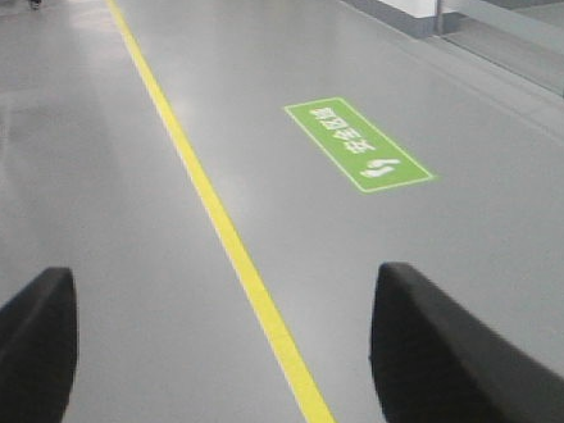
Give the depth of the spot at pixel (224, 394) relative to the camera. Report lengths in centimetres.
141.5 cm.

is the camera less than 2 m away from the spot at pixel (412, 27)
No.

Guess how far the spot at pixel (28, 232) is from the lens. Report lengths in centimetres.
193.0 cm.

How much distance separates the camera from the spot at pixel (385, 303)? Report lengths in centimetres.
11.7 cm.

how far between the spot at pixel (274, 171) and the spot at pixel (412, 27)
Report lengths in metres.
1.644 m.

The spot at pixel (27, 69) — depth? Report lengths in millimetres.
3157 mm.

